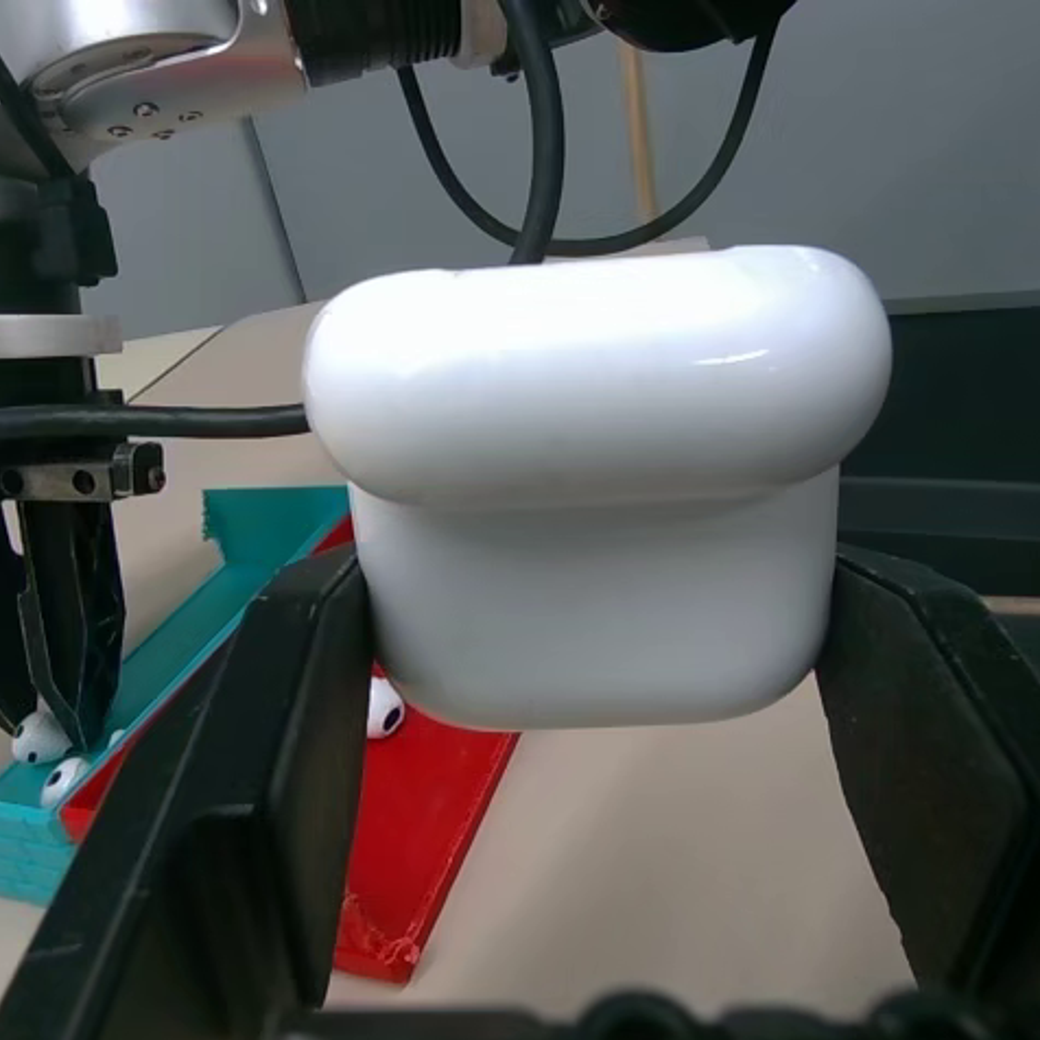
- How broad is the white case? A rough figure will do.
- 5 centimetres
- Depth to the white case, please. A rough figure will do.
- 7 centimetres
